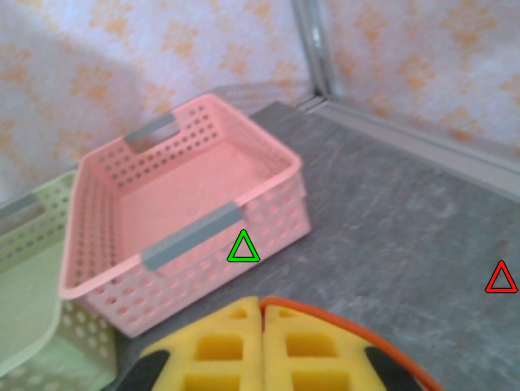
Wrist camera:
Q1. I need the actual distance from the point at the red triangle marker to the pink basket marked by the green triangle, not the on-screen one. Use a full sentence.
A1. The estimated distance from the pink basket marked by the green triangle to the point at the red triangle marker is 0.190 m.

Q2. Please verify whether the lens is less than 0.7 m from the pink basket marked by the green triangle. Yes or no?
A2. yes

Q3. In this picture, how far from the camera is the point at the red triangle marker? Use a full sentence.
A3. The camera sees the point at the red triangle marker at a depth of 0.219 m.

